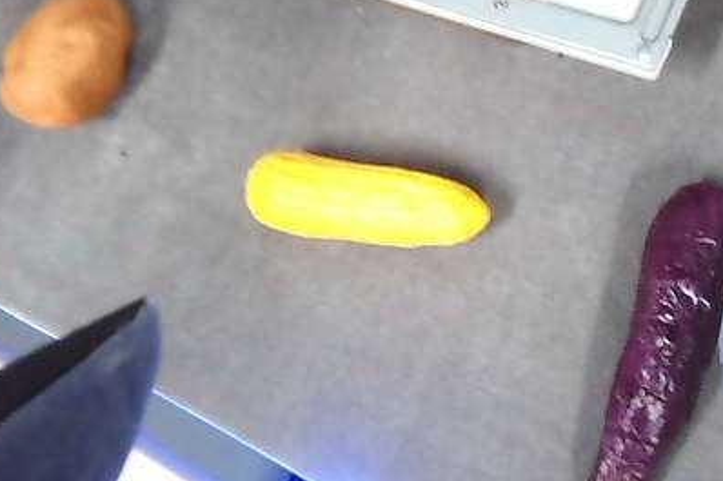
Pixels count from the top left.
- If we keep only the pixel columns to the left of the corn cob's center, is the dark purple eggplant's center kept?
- no
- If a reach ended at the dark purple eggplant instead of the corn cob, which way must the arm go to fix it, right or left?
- left
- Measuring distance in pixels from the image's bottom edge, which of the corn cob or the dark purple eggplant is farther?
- the corn cob
